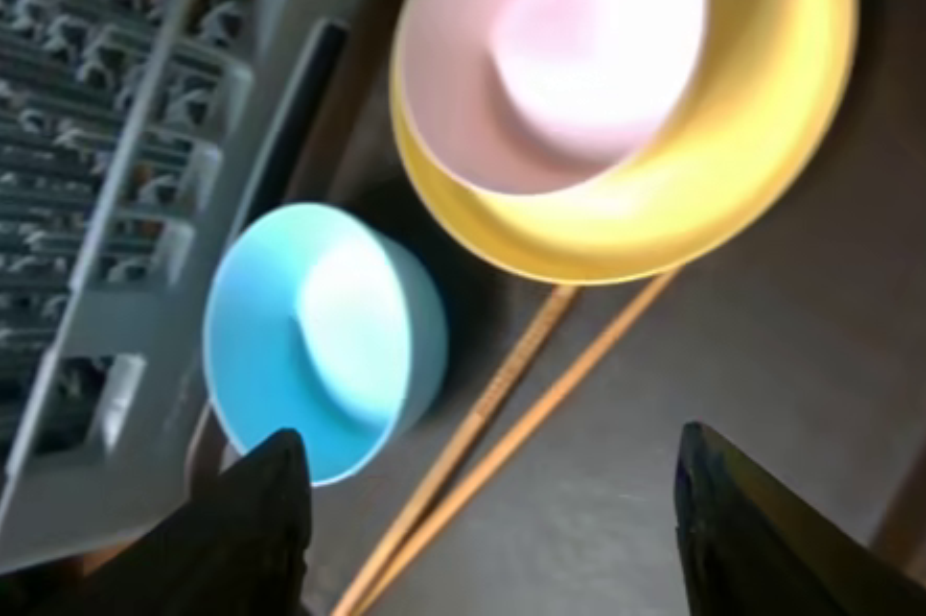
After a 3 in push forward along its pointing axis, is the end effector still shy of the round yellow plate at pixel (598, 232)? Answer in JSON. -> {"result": true}
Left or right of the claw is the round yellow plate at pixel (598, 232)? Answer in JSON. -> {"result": "right"}
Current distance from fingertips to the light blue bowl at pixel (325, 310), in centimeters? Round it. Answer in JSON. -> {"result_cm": 26}
